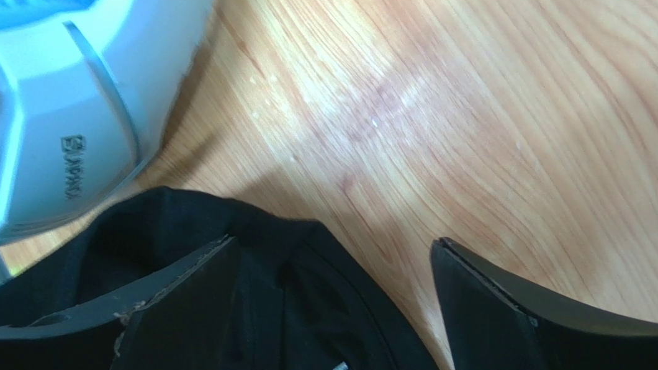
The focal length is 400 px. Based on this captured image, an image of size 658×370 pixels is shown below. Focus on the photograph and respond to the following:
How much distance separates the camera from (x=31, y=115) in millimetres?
130

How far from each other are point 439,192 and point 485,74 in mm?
44

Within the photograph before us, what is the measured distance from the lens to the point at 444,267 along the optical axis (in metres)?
0.132

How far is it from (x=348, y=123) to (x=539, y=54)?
2.80 inches

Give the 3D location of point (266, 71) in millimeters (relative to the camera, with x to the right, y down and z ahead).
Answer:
(-27, -49, 175)

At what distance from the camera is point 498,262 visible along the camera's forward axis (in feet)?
0.468

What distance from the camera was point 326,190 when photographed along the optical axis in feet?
0.556

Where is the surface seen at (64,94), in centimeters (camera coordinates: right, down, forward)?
(-8.7, -3.0, 13.4)

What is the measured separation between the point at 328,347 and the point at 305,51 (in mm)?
127

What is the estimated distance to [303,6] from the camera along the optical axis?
0.164 metres

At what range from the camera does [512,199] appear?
0.138 m

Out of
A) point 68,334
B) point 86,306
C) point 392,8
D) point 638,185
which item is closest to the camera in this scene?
point 68,334

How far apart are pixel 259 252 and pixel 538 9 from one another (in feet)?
0.463

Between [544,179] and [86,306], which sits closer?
[86,306]

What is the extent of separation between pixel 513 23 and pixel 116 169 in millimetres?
163

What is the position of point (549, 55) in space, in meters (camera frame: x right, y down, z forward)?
(0.071, -0.042, 0.129)

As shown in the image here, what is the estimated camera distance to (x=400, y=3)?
0.148 metres

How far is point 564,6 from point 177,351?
15.0 centimetres

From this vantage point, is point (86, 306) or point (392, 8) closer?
point (86, 306)

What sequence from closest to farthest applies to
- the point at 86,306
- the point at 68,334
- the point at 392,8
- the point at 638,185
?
the point at 68,334, the point at 86,306, the point at 638,185, the point at 392,8

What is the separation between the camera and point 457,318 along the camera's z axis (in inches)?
4.59

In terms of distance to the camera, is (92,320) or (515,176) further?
(515,176)

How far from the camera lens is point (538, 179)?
134 mm
